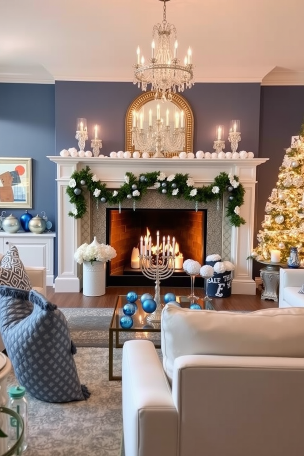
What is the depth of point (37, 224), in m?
4.969
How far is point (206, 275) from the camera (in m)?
3.291
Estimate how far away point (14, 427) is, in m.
1.630
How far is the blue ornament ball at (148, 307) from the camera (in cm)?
275.0
